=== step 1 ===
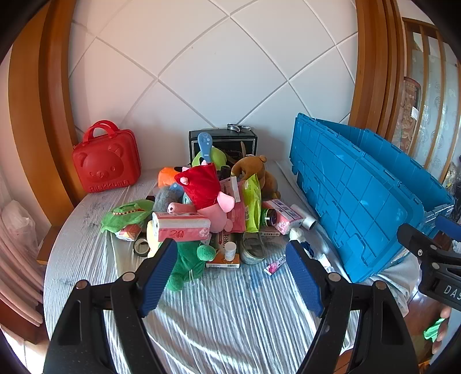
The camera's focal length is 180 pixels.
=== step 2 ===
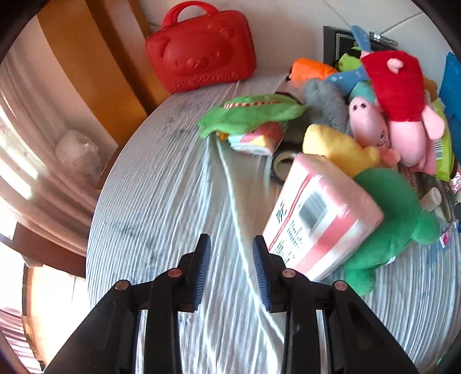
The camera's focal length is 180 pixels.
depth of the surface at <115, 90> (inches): 18.2
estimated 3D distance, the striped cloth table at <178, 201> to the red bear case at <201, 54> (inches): 15.1
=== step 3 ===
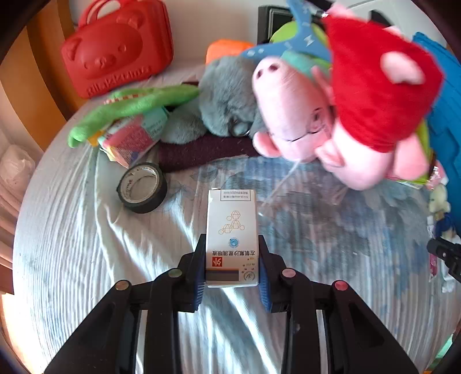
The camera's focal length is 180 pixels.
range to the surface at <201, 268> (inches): 3.2
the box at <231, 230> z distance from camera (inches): 3.9
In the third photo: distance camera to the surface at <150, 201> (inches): 5.4
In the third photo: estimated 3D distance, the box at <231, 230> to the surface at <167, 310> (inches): 2.3
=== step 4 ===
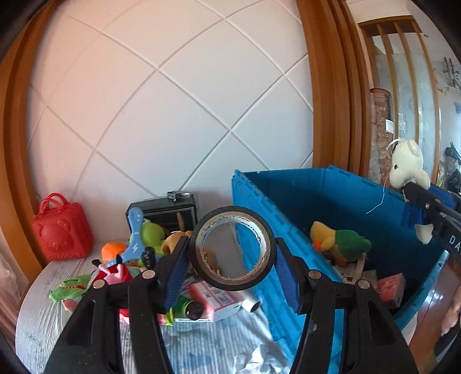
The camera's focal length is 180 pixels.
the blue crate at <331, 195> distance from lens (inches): 24.1
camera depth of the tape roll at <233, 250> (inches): 26.2
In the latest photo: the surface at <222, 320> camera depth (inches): 14.9
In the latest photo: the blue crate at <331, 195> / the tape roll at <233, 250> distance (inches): 17.4
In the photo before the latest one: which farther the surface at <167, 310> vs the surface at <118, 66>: surface at <118, 66>
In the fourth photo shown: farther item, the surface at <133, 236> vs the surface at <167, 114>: surface at <167, 114>
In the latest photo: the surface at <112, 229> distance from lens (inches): 27.9
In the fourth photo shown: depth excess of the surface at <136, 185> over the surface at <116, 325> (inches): 25.3
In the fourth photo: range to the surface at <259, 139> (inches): 31.4
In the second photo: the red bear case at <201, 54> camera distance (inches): 13.9
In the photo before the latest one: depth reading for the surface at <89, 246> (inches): 4.7
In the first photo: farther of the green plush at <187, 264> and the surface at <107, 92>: surface at <107, 92>
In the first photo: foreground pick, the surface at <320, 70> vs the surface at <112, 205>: surface at <112, 205>
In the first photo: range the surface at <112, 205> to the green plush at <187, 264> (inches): 18.0
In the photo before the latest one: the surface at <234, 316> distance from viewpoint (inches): 3.9
